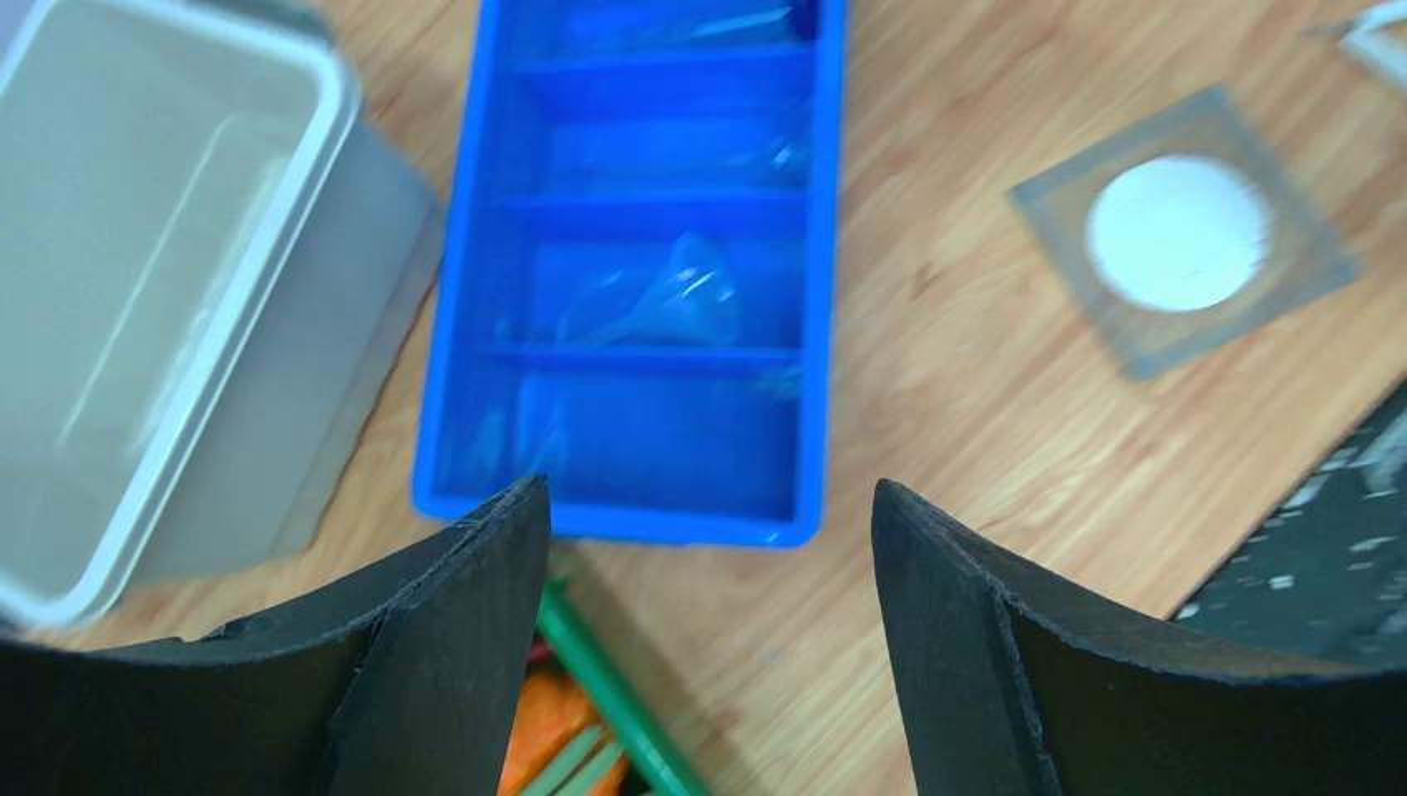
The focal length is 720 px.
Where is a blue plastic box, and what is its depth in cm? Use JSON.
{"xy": [603, 247], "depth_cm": 43.8}
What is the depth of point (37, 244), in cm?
40.7
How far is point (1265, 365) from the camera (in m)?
0.356
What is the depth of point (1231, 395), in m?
0.357
